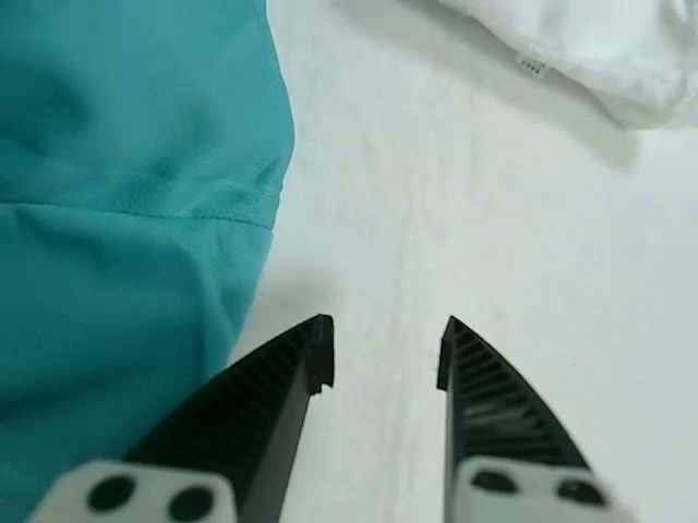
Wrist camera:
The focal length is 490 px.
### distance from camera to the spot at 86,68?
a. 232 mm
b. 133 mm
b

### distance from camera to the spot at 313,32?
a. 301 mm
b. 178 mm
b

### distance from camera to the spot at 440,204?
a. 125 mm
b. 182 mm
b

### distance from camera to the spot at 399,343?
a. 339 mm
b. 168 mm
b

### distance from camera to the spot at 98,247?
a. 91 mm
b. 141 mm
b

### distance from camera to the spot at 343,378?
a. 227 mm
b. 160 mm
b

